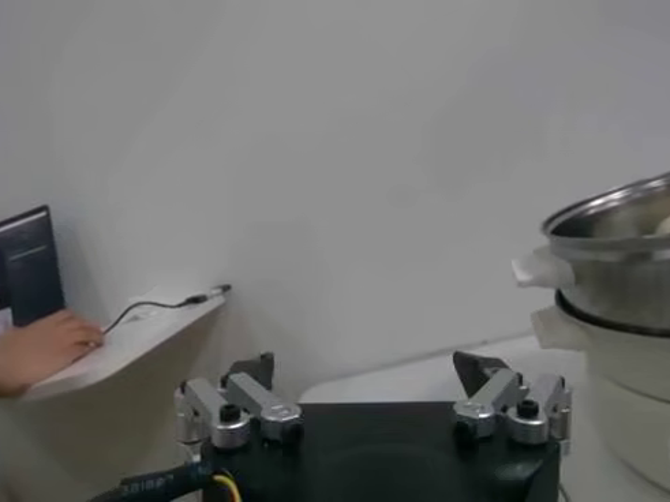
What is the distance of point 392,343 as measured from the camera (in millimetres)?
781

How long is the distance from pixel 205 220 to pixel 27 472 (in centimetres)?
74.2

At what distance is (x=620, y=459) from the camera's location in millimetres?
396

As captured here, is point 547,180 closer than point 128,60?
Yes

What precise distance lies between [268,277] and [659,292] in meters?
0.622

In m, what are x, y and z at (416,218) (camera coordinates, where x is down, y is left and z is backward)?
(-0.053, -0.135, -0.740)

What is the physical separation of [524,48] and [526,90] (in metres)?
0.061

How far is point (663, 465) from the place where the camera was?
1.074ft

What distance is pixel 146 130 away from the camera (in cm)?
82.5

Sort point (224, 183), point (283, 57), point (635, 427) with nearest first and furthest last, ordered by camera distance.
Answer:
point (635, 427)
point (283, 57)
point (224, 183)

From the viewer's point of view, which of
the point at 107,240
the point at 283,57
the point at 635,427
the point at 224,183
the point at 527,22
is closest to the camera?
the point at 635,427

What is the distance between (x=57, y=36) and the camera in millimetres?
837

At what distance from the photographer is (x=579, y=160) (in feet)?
2.205

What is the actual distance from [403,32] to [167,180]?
0.485 m

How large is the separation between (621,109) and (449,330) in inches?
16.71

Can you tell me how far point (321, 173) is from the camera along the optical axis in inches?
30.06

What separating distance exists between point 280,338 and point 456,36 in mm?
586

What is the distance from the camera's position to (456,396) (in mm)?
603

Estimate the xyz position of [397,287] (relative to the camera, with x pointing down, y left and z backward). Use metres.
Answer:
(0.062, -0.107, -0.764)

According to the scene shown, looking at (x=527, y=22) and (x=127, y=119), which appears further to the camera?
(x=127, y=119)

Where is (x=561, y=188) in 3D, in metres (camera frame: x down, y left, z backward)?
(-0.096, -0.349, -0.684)

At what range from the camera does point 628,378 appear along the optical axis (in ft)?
1.108
